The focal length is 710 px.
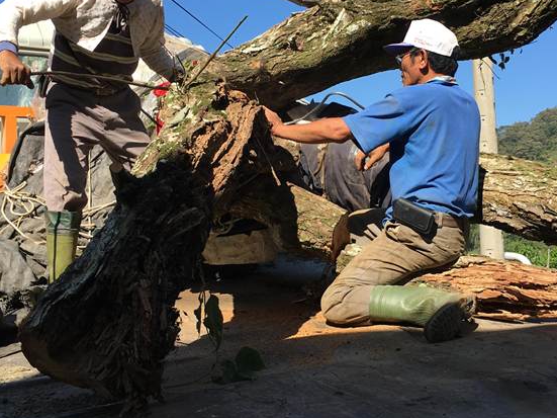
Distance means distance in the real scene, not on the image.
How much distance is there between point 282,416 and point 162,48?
2483mm

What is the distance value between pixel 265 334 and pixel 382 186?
4.22ft

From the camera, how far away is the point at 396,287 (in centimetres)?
355

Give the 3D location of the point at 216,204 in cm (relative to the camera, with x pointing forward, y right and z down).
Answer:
(350, -30, -2)

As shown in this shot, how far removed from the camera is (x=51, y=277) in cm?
388

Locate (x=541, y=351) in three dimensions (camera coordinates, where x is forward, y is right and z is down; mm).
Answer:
(3213, 1204, 653)

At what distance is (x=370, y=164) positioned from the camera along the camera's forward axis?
4161 mm

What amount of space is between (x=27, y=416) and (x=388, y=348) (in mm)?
1557

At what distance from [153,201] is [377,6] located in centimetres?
187

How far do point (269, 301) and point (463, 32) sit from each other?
2164 millimetres

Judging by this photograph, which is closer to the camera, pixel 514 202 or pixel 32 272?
pixel 514 202

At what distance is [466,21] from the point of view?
400 cm

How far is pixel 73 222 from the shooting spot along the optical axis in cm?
381

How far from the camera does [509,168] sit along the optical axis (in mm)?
4021

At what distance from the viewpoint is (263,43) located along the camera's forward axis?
3.82m

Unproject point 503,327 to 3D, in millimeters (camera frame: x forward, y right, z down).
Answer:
(3743, 1202, 630)

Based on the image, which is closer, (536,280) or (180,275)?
(180,275)

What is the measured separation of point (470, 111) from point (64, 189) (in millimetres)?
2200

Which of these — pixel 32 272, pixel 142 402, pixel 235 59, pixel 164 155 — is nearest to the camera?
pixel 142 402

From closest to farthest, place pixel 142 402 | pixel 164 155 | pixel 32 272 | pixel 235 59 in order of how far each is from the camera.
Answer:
pixel 142 402
pixel 164 155
pixel 235 59
pixel 32 272

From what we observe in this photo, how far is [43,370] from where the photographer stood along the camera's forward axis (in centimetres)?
250

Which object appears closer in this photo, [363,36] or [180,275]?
[180,275]

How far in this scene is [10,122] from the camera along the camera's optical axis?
5.54 meters
